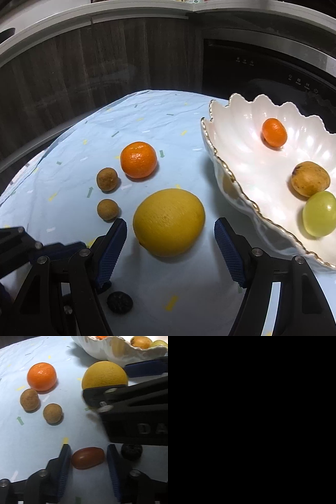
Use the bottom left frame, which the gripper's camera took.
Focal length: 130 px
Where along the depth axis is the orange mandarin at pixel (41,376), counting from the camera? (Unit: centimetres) It's roughly 16.8 centimetres from the lens.
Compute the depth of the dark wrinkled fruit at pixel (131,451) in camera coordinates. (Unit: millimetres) Depth: 114 millimetres.
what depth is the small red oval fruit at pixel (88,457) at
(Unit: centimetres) 11.1 centimetres from the camera.
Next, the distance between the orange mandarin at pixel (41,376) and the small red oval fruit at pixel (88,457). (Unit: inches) They're about 4.8 inches apart.
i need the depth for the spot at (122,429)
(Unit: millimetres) Roughly 64 millimetres from the viewpoint.
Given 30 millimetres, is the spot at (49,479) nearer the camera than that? No
